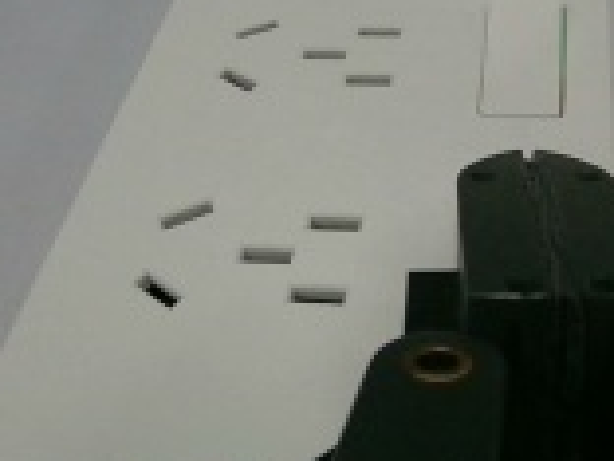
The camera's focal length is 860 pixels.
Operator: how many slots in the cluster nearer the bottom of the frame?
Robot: There are five slots in that cluster.
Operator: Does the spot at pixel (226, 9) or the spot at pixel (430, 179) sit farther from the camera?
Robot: the spot at pixel (226, 9)
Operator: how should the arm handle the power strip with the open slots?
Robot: Hold it by the outer edges of its casing and keep anything metal out of the slots.
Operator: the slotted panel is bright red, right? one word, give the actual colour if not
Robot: White
